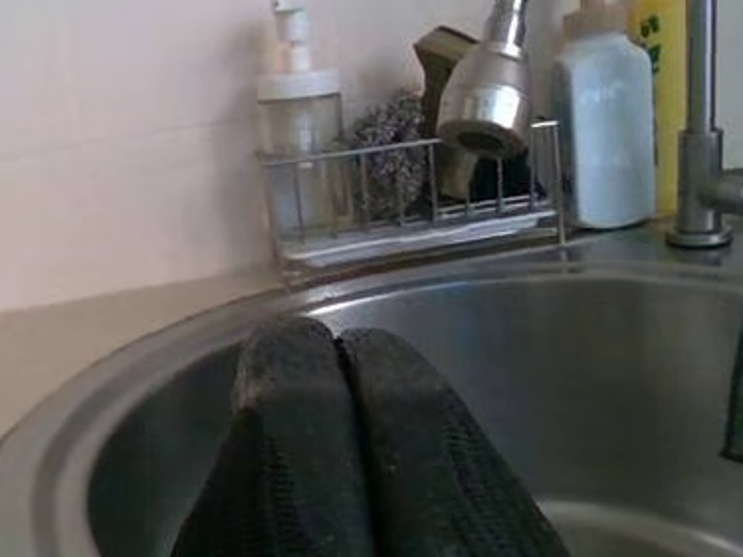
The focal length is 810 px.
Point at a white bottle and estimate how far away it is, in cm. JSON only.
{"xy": [601, 86], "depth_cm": 52.0}
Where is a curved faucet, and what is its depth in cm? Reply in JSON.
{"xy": [486, 111], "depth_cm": 31.7}
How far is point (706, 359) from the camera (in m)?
0.437
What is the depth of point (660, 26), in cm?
54.0
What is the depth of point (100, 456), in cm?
33.9
